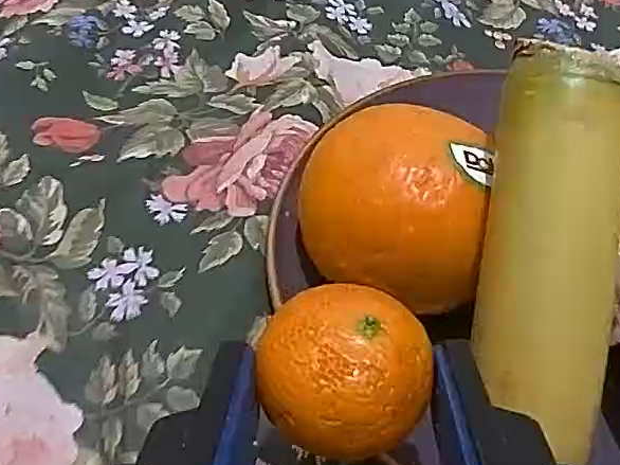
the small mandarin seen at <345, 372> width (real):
3.2 cm
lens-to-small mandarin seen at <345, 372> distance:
10.7 cm
